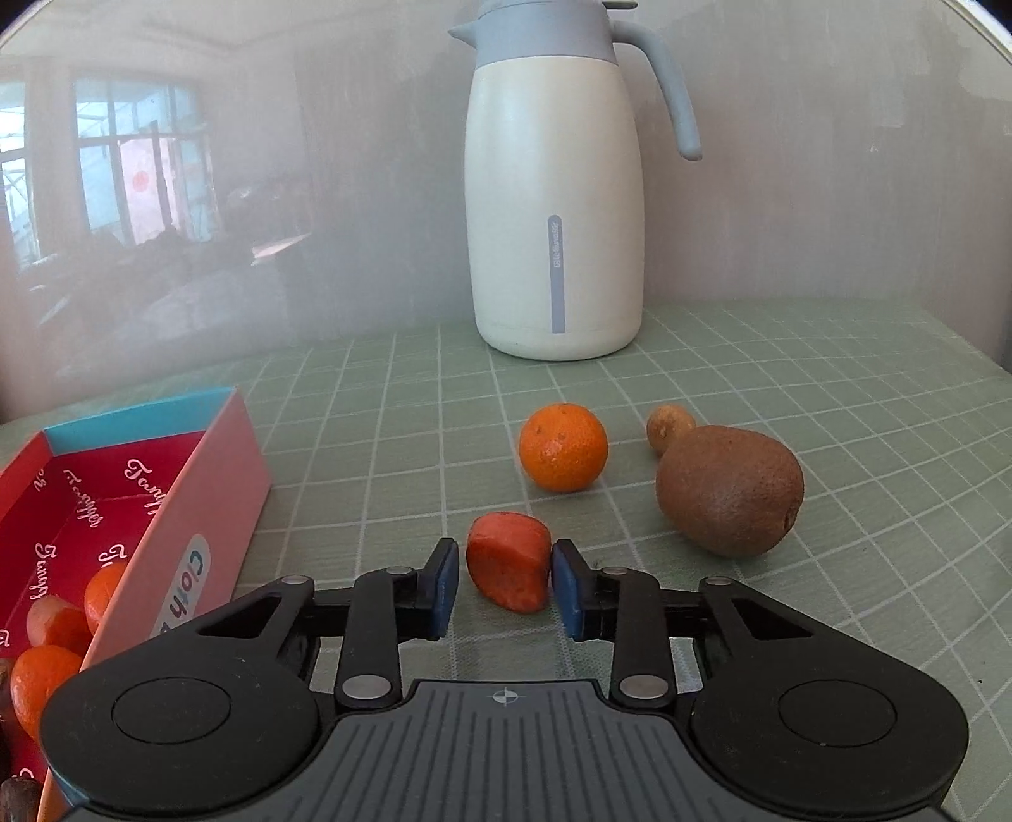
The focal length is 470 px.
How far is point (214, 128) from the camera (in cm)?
29.0
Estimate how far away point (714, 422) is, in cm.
24.3
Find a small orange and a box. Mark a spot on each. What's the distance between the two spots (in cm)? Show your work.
Small orange: at (563, 443), depth ≈ 18.8 cm
Box: at (166, 454), depth ≈ 20.6 cm
Gap across the image ≈ 20.5 cm
Depth gap = 20.6 − 18.8 = 1.8 cm
Total distance = √(gap across the image² + depth gap²) = √(20.5² + 1.8²) = 20.6 cm
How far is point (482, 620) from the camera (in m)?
0.15
